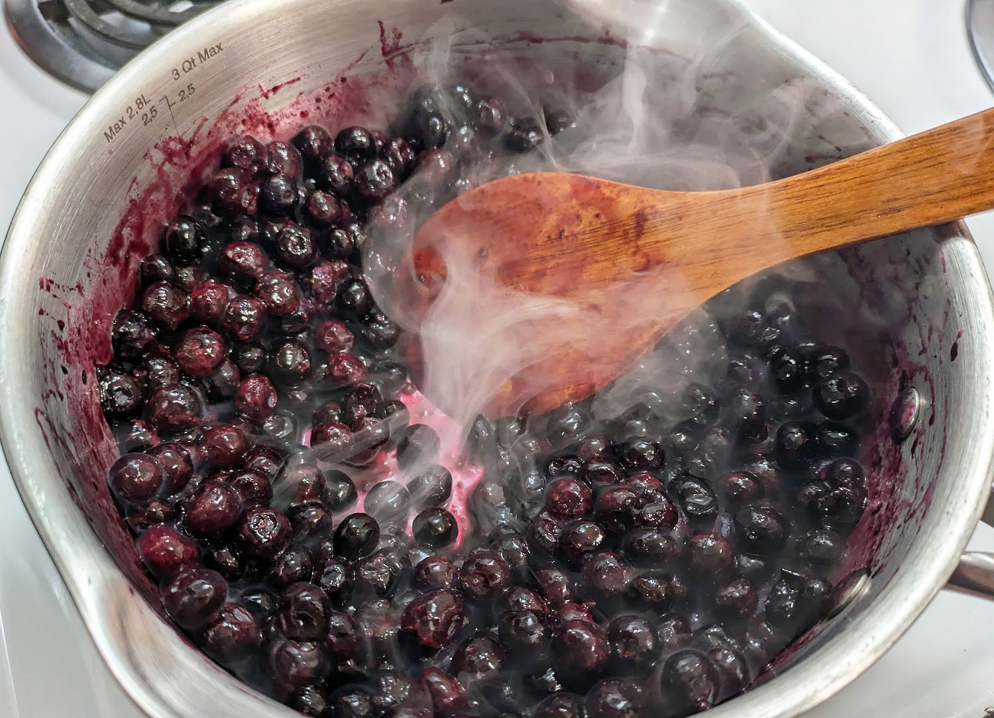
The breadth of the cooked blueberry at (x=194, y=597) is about 1.4 centimeters.
